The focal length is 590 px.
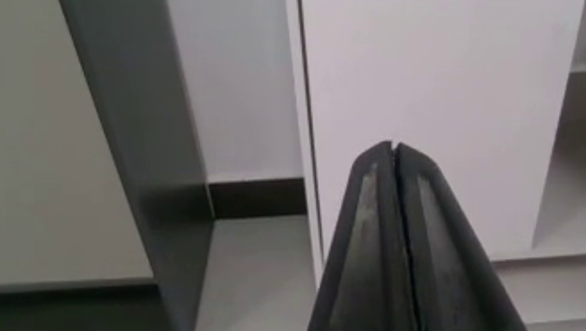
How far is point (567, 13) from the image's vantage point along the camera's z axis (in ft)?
1.517

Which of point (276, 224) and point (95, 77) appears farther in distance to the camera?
point (276, 224)

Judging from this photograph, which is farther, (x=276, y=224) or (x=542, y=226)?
(x=276, y=224)

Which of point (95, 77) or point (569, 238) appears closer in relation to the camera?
point (95, 77)

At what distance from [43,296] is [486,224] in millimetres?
548

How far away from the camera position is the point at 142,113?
2.013ft

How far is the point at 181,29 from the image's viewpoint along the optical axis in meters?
0.751

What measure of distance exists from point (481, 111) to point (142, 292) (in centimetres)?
46.5

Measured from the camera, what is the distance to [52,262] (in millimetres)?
625

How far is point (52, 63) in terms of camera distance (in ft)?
1.634

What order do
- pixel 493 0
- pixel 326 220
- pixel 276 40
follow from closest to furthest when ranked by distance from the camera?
1. pixel 493 0
2. pixel 326 220
3. pixel 276 40

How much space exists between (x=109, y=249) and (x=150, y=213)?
2.15 inches

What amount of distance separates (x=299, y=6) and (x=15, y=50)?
0.230m

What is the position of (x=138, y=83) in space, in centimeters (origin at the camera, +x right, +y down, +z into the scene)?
(-15.5, -8.2, 60.8)

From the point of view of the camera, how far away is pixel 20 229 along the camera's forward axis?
60.1 cm

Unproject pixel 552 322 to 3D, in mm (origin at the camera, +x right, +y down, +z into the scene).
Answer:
(327, 199, 711)

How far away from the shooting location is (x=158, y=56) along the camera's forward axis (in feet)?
2.248

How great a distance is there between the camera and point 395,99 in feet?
1.697

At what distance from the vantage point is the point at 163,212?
66.4cm

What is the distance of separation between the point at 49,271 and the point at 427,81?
0.433 m

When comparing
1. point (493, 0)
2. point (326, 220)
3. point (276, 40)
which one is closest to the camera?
point (493, 0)

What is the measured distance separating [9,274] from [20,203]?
10.2cm

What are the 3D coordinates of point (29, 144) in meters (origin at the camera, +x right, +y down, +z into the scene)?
(-0.234, -0.018, 0.543)
